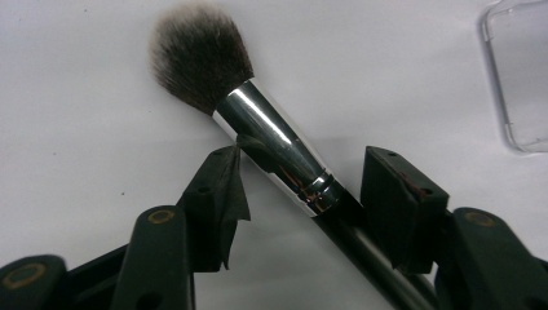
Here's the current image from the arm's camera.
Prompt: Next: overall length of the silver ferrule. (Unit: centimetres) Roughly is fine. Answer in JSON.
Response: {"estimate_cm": 5}

